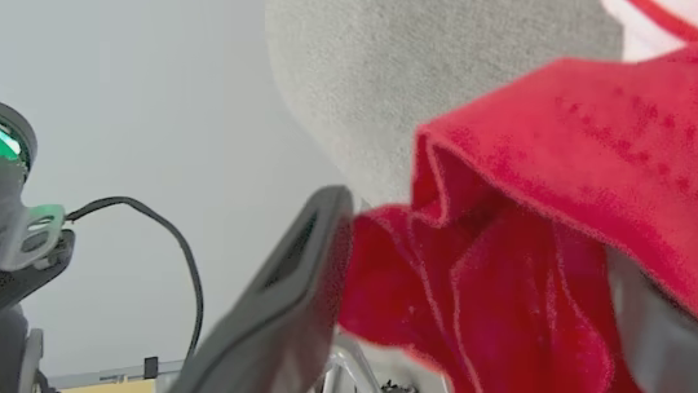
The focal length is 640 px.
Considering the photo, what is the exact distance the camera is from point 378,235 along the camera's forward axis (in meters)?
0.117

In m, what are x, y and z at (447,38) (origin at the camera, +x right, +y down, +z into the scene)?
(0.037, -0.061, 0.236)

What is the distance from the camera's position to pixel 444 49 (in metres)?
0.238

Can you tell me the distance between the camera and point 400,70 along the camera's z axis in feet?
0.901

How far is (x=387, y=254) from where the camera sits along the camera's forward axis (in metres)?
0.117

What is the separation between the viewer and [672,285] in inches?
2.94

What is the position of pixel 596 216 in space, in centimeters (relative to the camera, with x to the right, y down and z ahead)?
(3.4, 0.3, 8.4)

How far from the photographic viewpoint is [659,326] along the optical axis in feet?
0.248

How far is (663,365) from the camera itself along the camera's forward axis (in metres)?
0.075

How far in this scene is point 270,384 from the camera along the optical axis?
0.254 ft

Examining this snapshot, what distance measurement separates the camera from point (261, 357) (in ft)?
0.257

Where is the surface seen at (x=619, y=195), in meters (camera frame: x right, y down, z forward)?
(0.037, 0.000, 0.083)
